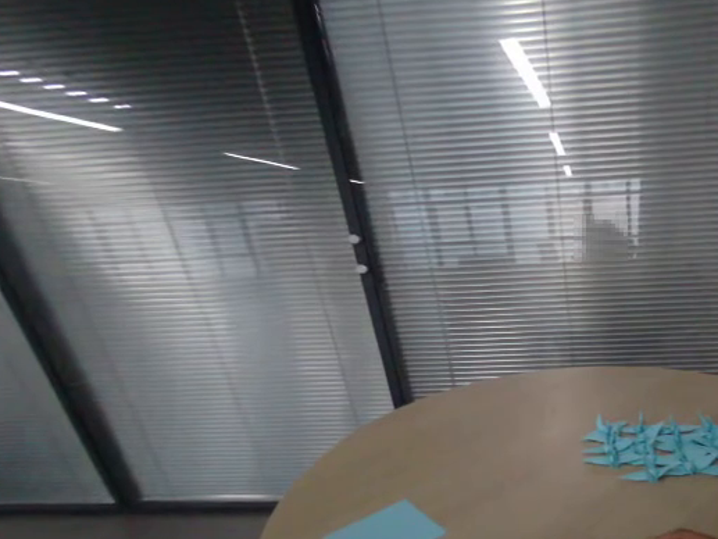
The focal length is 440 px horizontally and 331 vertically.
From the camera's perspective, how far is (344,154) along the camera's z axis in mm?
1387

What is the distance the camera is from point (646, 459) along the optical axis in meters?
0.47

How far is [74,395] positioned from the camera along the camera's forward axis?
203.9cm

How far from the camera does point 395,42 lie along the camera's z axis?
313.6cm

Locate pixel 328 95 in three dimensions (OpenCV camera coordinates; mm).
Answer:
(-47, -569, 1358)

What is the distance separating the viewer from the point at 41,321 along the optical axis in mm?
2044

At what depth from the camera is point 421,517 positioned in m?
0.49

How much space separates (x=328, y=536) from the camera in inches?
19.95

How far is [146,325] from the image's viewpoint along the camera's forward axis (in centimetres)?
196.0

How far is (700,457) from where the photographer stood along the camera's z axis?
0.43 meters
